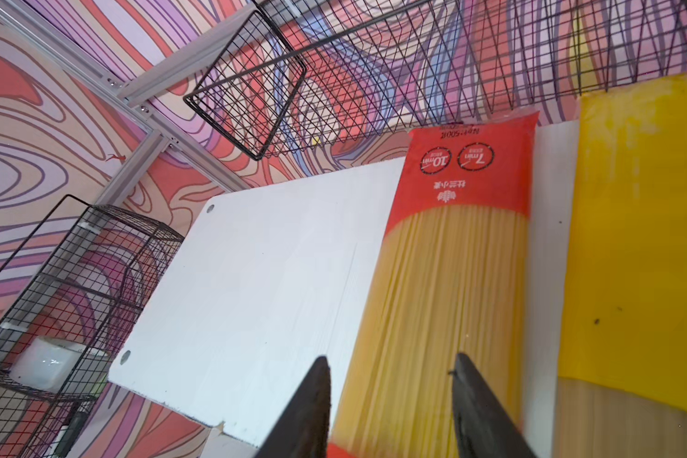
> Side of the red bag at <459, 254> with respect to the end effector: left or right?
I'm going with right.
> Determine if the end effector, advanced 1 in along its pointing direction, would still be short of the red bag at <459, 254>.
yes
